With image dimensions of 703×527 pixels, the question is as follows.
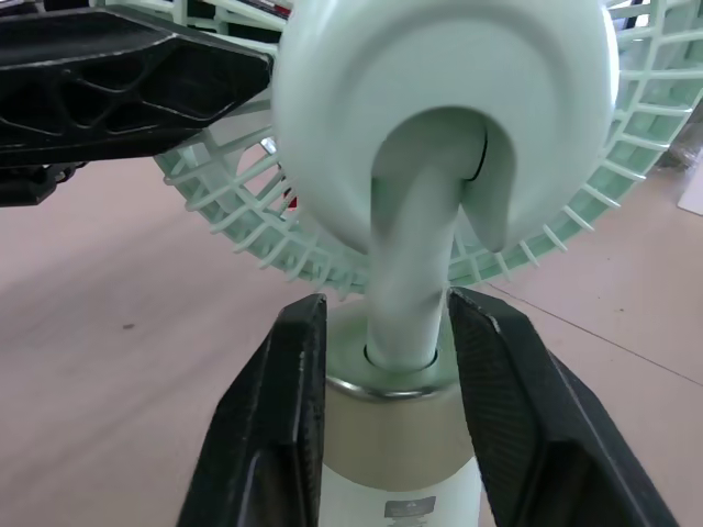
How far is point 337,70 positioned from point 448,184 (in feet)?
0.079

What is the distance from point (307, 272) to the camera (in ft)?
0.395

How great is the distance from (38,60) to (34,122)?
1.1 cm

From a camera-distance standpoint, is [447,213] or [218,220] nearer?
[447,213]

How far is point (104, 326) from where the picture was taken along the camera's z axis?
278 millimetres

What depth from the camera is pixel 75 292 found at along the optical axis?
30.5cm

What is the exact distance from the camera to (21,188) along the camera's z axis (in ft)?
0.368

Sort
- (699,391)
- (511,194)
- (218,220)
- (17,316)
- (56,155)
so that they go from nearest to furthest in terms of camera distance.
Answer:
1. (511,194)
2. (56,155)
3. (218,220)
4. (699,391)
5. (17,316)

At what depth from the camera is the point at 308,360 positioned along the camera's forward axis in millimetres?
68

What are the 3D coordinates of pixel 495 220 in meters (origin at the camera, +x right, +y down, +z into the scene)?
(0.022, -0.007, 0.064)

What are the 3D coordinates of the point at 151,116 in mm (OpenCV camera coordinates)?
(-36, -27, 78)

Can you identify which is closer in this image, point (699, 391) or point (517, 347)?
point (517, 347)

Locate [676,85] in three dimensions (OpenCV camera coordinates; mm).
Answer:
(72, -40, 93)

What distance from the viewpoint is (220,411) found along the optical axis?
6.2cm

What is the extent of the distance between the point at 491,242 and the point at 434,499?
9.1 centimetres

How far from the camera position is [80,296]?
0.301 metres

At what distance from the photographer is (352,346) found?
0.113 meters

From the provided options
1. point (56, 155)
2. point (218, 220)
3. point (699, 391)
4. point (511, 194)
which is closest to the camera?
point (511, 194)

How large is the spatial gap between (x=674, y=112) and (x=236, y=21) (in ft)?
0.310

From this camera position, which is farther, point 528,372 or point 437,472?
point 437,472

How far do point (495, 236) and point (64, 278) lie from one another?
346 mm

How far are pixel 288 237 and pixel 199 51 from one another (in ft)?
0.162

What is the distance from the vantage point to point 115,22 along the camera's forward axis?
72 mm
